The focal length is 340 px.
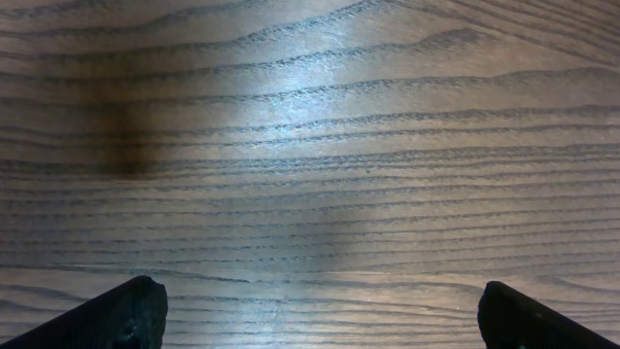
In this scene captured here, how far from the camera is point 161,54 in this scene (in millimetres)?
120

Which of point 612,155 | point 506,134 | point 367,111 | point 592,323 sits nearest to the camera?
point 367,111

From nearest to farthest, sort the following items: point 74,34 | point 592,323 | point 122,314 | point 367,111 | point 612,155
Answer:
point 122,314
point 74,34
point 367,111
point 612,155
point 592,323

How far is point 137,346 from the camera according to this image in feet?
0.285

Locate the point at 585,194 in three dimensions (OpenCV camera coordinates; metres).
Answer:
(0.159, 0.011, 0.186)

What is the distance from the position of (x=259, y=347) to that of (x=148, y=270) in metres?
0.063

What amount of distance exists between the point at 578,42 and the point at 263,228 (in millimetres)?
178

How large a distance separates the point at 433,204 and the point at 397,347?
8.2 centimetres

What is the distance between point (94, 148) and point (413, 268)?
15.0 cm

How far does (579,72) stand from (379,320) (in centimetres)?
16.3

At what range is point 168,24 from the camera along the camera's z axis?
0.119m

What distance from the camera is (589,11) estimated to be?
0.159 m

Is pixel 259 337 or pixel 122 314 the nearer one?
pixel 122 314

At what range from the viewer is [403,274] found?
168mm

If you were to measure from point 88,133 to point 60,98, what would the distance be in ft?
0.046

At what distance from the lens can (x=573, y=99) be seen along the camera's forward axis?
0.554 ft

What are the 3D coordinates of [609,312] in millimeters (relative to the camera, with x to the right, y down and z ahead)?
(201, 93, 216)

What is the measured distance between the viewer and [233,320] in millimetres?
151

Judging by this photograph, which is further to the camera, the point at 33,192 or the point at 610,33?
the point at 610,33

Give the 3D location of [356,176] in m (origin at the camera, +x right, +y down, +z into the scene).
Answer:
(0.021, 0.001, 0.149)

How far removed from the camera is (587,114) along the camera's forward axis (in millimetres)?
173

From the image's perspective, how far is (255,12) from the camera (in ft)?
0.409

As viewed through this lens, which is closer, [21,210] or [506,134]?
[21,210]
